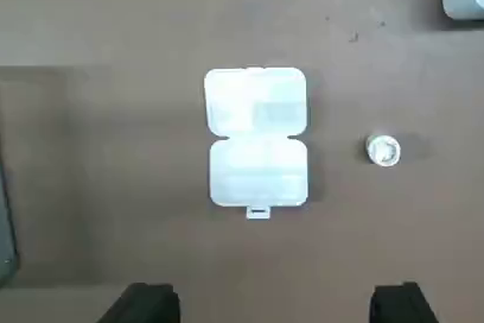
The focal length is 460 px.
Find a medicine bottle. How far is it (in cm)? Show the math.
Pixel: (383, 151)
Edge pixels: (365, 150), (400, 150)
Apparent span = 400 - 365 = 35 px
Real span: about 3.6 cm
Depth = focal length * real span / apparent span = 460 * 3.6 / 35 = 47.3 cm
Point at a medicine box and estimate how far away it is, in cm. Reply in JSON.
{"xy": [256, 139], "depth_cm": 51.5}
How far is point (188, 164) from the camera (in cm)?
53.7
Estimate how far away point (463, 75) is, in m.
0.511
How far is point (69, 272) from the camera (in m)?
0.565
